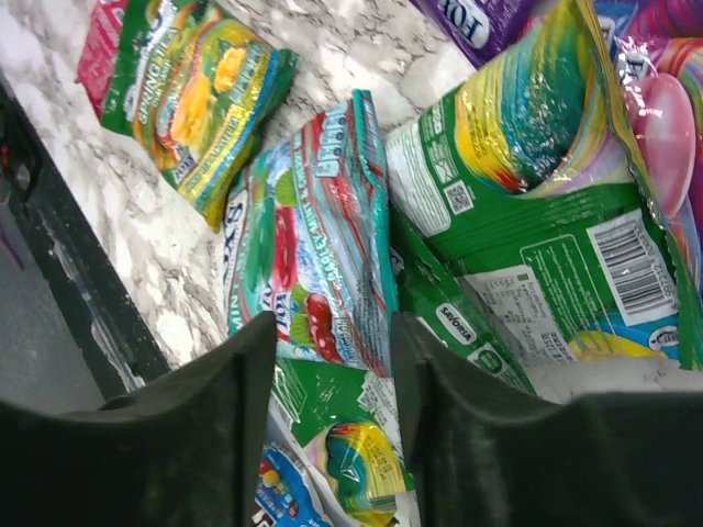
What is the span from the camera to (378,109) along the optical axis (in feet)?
0.790

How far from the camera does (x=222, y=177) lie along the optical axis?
28.0 cm

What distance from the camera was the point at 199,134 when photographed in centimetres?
28.5

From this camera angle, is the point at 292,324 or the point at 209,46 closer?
the point at 292,324

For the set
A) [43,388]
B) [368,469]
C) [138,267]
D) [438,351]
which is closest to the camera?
[438,351]

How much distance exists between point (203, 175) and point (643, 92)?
0.797 ft

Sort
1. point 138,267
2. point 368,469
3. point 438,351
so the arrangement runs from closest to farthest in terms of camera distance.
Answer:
point 438,351 → point 368,469 → point 138,267

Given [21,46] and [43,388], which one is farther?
[43,388]

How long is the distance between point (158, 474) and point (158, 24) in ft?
1.083

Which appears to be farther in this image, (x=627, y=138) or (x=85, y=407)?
(x=85, y=407)

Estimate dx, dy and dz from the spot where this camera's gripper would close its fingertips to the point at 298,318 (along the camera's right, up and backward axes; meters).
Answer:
(-0.019, -0.007, -0.052)

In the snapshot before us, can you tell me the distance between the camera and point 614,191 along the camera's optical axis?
13.8 cm

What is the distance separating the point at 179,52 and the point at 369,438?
273 mm

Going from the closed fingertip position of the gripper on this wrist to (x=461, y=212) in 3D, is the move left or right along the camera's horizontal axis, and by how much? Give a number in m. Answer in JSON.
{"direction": "right", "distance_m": 0.052}

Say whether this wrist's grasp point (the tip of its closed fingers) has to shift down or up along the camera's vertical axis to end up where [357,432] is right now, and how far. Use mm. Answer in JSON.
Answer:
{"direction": "down", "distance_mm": 73}

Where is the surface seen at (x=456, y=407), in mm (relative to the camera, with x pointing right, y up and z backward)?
(17, -23, -69)

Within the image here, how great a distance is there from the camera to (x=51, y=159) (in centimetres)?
48.2

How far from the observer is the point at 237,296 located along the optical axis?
0.245 meters

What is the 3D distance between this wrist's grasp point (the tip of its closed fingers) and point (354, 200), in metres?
0.058

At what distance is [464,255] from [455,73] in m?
0.096

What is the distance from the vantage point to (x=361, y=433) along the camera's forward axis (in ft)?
0.770

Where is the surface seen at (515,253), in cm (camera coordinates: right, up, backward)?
(6.1, 0.5, -16.4)

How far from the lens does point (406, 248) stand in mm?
205

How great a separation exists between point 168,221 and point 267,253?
0.182 m

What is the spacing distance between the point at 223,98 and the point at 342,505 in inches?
9.84

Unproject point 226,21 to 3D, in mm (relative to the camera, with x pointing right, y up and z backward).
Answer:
(-81, 156, -274)

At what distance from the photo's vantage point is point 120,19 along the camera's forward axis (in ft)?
1.192
